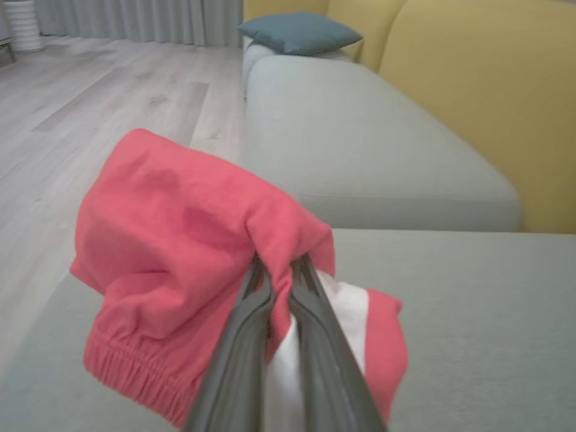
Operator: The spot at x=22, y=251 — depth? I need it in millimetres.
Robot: 757
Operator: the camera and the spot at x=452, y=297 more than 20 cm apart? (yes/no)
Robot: Yes.
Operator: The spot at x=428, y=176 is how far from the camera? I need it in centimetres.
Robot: 59.0
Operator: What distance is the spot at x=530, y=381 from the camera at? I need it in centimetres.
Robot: 24.6
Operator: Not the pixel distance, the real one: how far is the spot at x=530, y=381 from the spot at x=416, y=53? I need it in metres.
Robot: 1.183
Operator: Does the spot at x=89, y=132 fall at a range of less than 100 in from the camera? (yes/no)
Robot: Yes.
